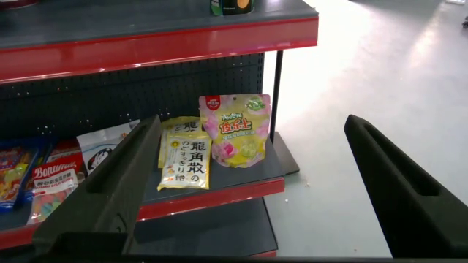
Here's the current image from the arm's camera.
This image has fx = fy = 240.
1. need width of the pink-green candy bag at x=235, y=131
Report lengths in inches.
6.3 in
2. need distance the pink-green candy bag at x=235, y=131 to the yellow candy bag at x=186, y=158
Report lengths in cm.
16.7 cm
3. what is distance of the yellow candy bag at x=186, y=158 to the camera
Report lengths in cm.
66.4 cm
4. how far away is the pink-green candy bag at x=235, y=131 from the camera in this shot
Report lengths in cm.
60.5 cm
